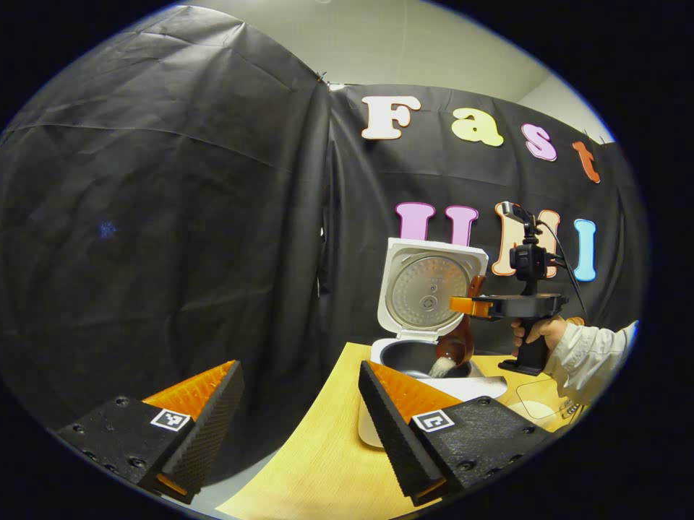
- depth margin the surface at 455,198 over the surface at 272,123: 0.275 metres
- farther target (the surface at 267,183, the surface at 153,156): the surface at 267,183
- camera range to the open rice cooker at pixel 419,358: 0.506 metres
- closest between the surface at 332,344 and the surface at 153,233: the surface at 153,233
